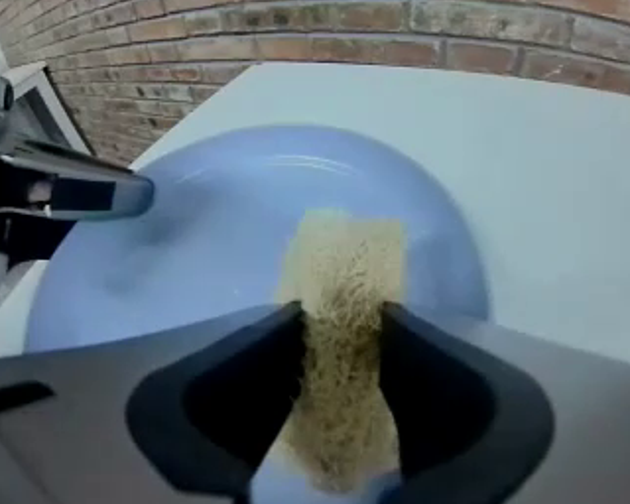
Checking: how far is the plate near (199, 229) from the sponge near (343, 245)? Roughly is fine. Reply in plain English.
roughly 14 cm
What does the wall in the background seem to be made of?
The wall seems to be made of bricks.
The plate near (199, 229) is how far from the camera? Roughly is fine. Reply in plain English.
That's 21 cm.
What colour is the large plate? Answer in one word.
Blue
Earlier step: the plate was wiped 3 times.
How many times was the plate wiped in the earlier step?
3 times
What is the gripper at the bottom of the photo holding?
A yellowish, rough-textured sponge
